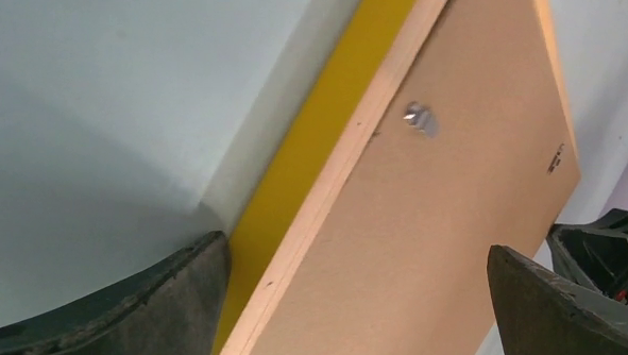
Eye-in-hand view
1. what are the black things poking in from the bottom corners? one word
Fingers
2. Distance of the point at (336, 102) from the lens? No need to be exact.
approx. 15cm
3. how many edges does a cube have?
12 edges
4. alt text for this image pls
Dark gripper fingers beside a brown panel with a wooden border and a yellow edge.
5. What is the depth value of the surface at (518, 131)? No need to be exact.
approx. 26cm
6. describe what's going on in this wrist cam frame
A close, tilted view shows a brown flat panel with a pale wooden border and a yellow outer edge, with a small shiny metal piece on the panel. Dark gripper fingers come in from the bottom left and bottom right, and another dark object sits at the right edge. The surface behind is plain pale grey.
